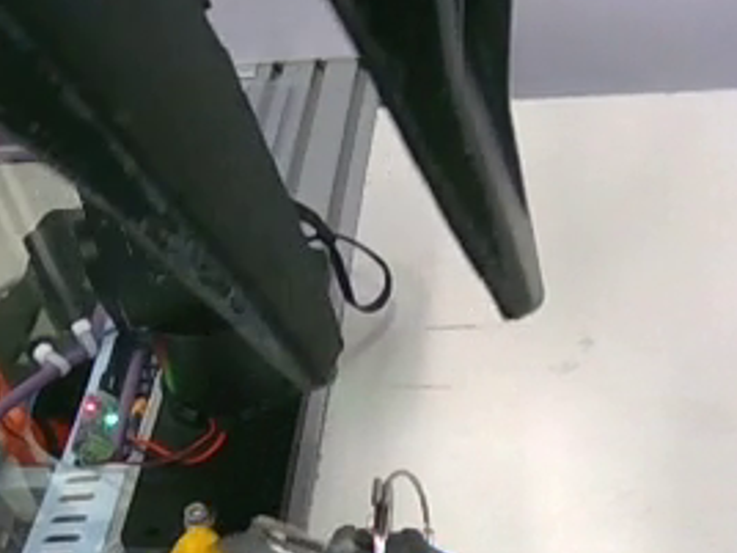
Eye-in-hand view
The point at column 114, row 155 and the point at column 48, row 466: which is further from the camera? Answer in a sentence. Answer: It's the point at column 48, row 466.
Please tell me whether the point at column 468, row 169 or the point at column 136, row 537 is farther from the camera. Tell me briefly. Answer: the point at column 136, row 537
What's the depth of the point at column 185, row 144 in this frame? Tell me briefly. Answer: 13.4 centimetres from the camera.
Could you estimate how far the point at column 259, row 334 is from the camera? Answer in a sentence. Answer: The point at column 259, row 334 sits about 14.2 centimetres away.
